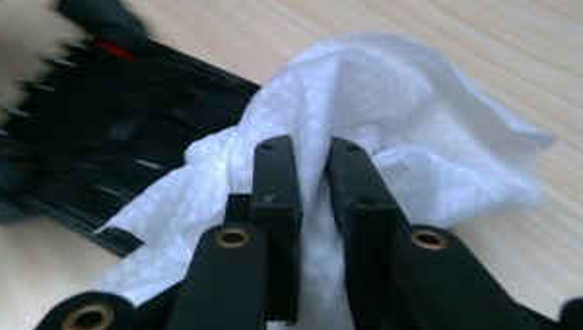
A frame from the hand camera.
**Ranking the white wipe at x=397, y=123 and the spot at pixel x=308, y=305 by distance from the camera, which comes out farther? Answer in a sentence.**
The white wipe at x=397, y=123 lies farther out.

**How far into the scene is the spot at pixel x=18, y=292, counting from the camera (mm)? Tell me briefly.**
Roughly 135 mm from the viewpoint.

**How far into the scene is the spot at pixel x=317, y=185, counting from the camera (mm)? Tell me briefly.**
91 mm or so.

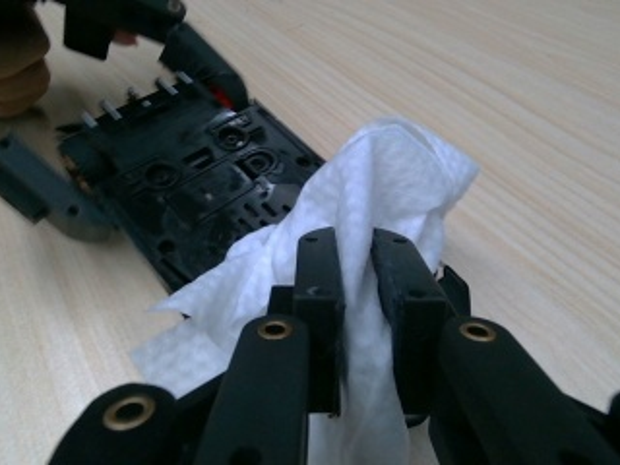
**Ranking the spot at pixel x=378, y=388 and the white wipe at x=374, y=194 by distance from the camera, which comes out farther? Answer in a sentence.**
The white wipe at x=374, y=194 lies farther out.

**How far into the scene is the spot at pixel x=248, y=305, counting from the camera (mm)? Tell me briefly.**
Roughly 93 mm from the viewpoint.

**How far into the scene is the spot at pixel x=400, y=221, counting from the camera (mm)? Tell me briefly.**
110 mm or so.

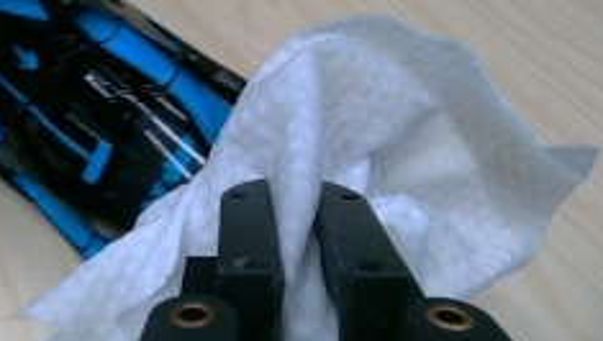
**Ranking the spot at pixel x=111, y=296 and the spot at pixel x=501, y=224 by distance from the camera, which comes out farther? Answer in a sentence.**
The spot at pixel x=501, y=224 lies farther out.

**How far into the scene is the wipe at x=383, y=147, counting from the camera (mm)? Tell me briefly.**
Roughly 114 mm from the viewpoint.

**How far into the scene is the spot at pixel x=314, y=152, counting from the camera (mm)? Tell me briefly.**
94 mm or so.

